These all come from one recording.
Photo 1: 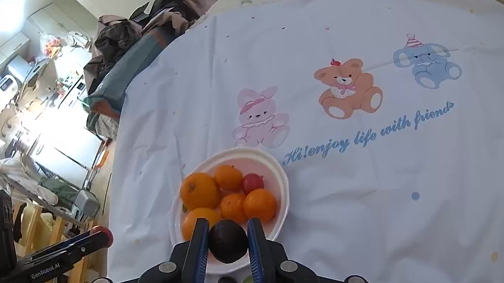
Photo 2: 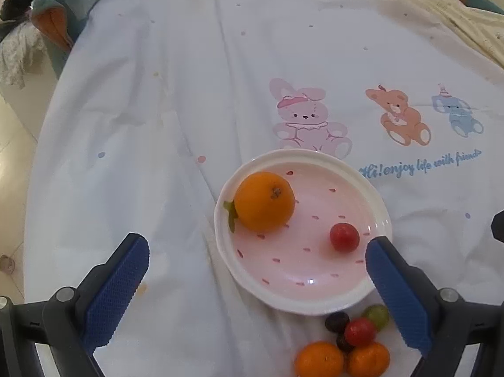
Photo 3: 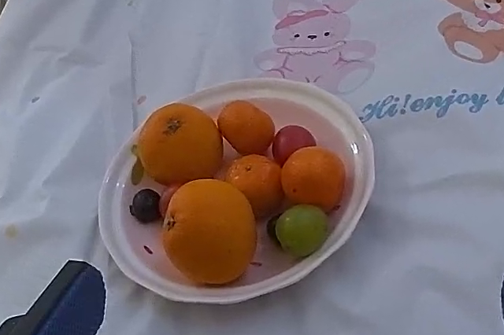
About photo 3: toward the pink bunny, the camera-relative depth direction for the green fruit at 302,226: farther
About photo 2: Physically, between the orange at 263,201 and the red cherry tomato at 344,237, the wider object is the orange.
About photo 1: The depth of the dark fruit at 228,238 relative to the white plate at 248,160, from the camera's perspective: closer.
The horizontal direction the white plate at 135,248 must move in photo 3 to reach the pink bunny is right.
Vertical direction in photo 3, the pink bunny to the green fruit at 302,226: down.
